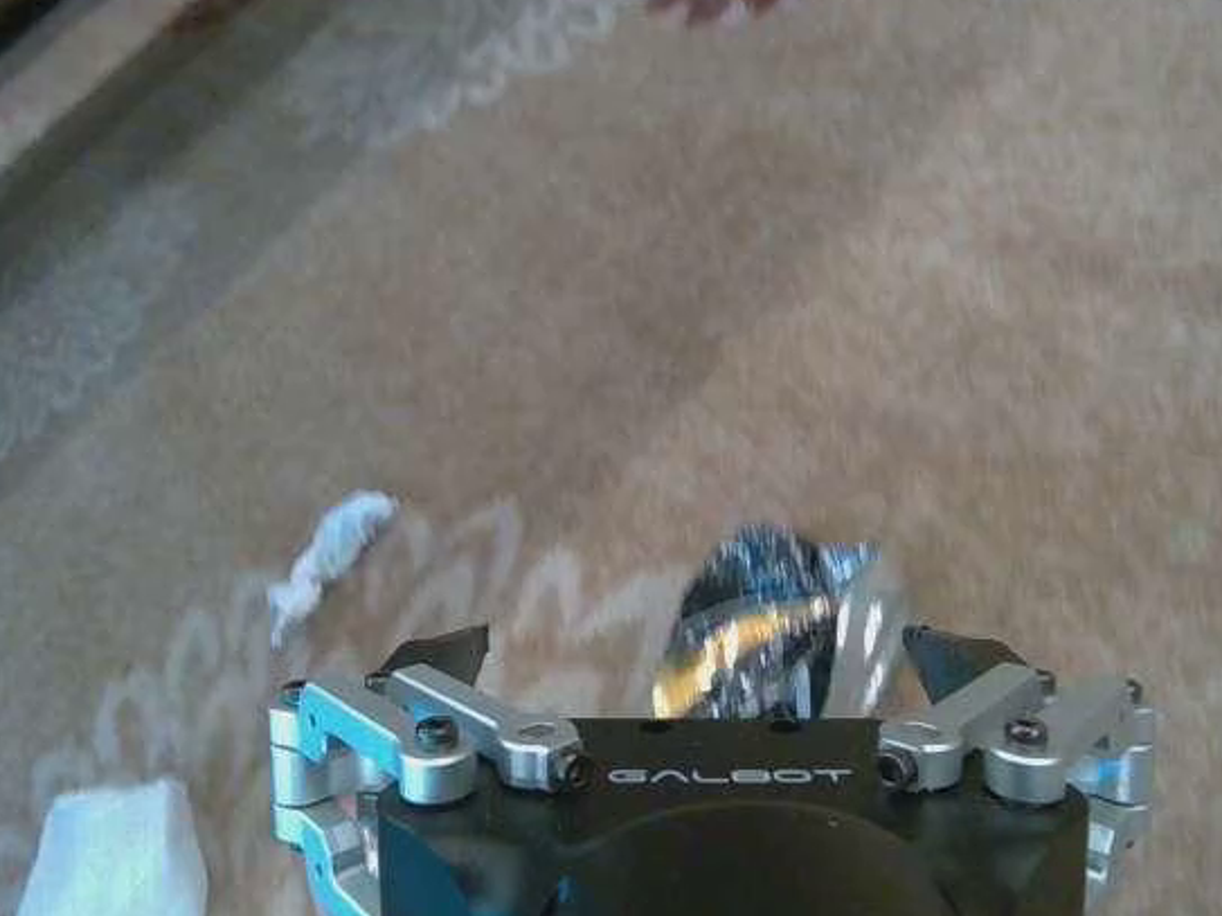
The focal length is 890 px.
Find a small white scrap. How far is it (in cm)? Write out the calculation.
Position in the image: (354, 523)
Endpoints: (273, 618), (378, 491)
Span in pixels = √((378 − 273)² + (618 − 491)²) = 165 px
Physical span ≈ 7.7 cm
Depth = focal length × physical span ÷ span in pixels = 890 × 7.7 ÷ 165 = 41.5 cm
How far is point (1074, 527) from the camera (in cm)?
29.2
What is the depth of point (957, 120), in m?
0.42
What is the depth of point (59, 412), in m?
0.65
